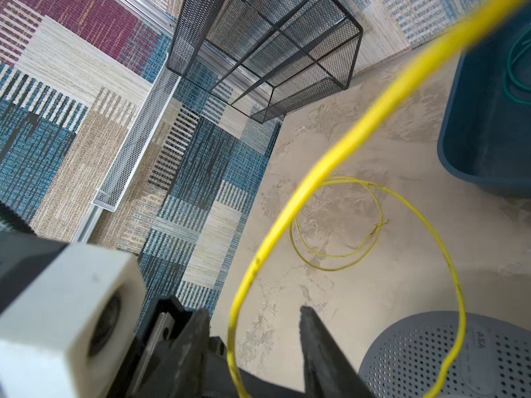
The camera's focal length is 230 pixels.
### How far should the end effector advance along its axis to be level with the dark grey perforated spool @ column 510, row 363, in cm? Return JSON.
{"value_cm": 3.1}

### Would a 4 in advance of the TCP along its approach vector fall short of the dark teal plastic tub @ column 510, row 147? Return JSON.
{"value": true}

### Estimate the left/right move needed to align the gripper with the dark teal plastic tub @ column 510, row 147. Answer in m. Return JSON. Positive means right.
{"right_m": 0.291}

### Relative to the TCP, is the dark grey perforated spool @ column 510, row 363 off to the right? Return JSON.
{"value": true}

